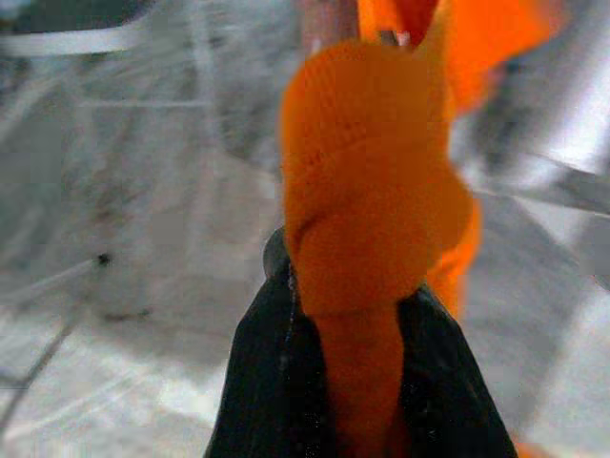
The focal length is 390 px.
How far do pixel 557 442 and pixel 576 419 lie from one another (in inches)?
1.90

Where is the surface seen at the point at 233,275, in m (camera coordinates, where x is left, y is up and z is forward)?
(0.154, -0.111, 0.840)

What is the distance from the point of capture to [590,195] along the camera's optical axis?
0.789 metres

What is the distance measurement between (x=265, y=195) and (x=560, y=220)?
0.629 meters

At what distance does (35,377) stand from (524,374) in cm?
95.2

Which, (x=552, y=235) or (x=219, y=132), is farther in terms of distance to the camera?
(x=219, y=132)

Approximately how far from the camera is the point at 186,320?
2.667 ft

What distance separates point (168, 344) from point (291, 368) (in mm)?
823

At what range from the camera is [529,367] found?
2.106 ft

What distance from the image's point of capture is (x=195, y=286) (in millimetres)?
845

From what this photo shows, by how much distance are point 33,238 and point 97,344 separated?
15.64 inches

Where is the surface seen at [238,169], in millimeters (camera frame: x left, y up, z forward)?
(168, 139, 984)

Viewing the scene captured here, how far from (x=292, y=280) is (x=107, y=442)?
850 millimetres

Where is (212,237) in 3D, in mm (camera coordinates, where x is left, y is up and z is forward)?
(214, -31, 895)

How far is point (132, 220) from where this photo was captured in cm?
97.1

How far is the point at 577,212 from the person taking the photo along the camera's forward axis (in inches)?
30.50

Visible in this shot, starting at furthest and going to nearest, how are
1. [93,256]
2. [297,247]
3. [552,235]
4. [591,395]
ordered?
1. [93,256]
2. [552,235]
3. [591,395]
4. [297,247]

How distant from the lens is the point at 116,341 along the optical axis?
2.689 feet

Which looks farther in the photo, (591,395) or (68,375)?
(68,375)

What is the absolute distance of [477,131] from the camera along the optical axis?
891mm

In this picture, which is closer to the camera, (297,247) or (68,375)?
(297,247)

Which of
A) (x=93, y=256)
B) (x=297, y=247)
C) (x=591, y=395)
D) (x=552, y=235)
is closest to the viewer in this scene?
(x=297, y=247)

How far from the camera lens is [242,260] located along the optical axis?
85.1 cm
